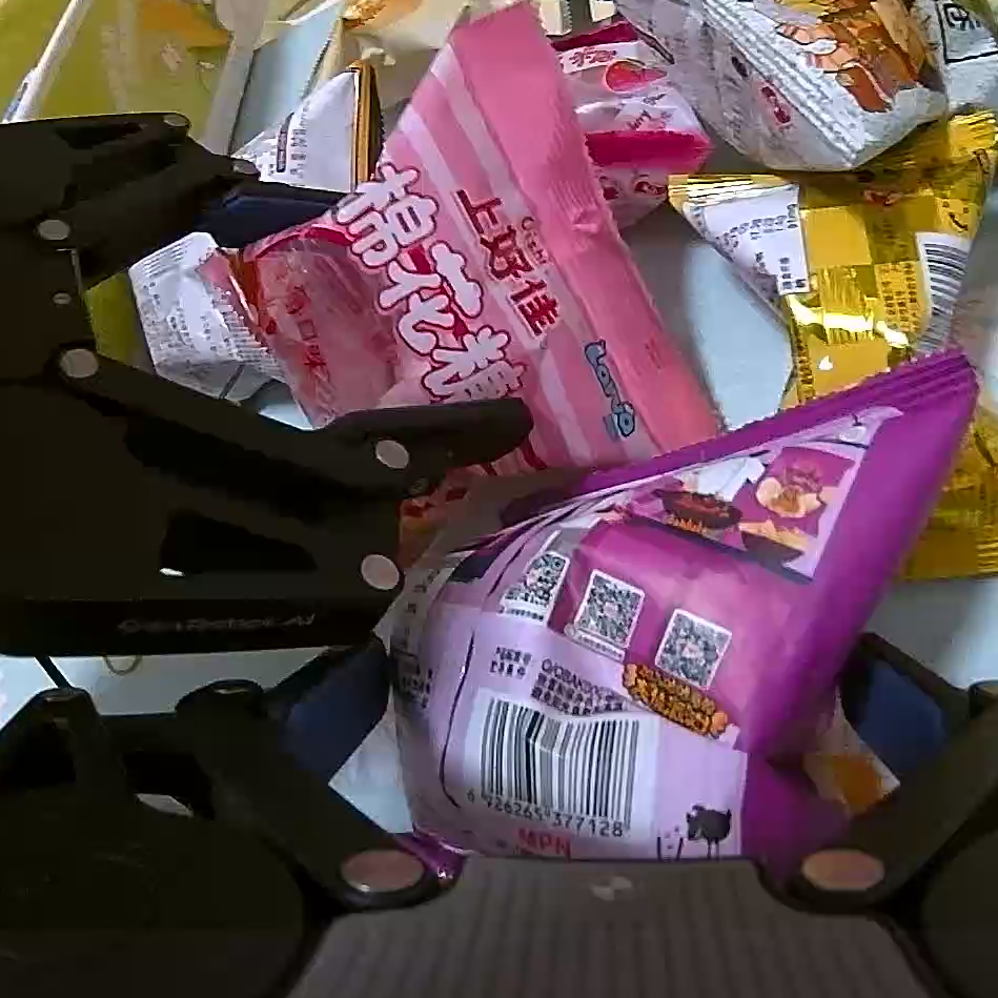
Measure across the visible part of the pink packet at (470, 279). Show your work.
True span: about 8.6 cm
Edges: (283, 363), (610, 218)
Span in pixels = sqrt((610 - 283)^2 + (363 - 218)^2) = 358 px
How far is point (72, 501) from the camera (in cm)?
10.1
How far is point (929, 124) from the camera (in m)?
0.166
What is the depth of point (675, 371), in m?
0.196
